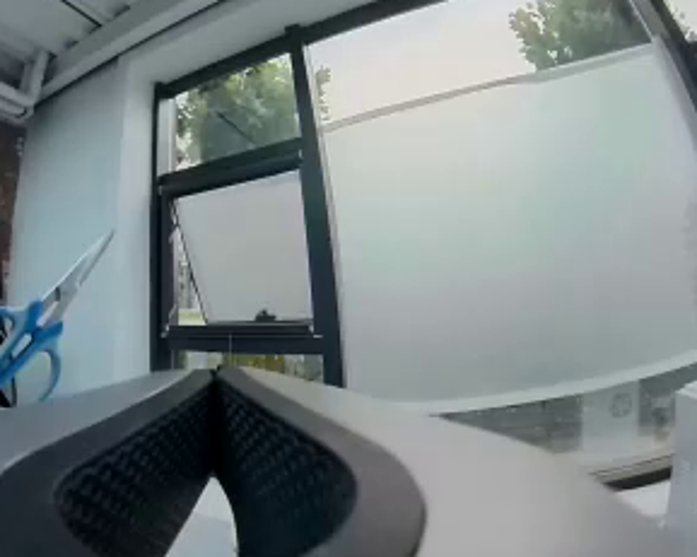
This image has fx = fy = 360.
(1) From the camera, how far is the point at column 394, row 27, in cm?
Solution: 149.2 centimetres
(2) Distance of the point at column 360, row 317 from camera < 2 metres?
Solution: yes
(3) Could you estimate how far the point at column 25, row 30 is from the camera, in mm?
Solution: 1185 millimetres
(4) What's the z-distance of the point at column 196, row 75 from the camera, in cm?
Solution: 169.9 centimetres
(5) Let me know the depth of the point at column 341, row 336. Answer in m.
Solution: 1.462 metres
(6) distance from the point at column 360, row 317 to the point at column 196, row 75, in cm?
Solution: 155.0 centimetres
